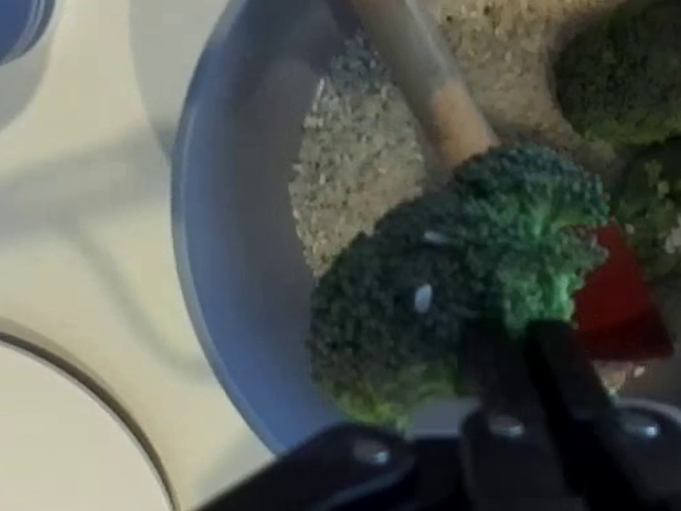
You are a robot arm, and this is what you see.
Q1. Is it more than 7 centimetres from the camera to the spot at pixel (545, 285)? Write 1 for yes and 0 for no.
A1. 1

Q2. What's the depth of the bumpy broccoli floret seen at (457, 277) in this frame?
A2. 16.5 centimetres

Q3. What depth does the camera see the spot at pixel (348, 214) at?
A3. 35.1 centimetres

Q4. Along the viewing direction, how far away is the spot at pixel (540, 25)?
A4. 33.3 centimetres

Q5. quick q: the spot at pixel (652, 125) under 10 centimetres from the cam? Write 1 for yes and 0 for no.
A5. 0

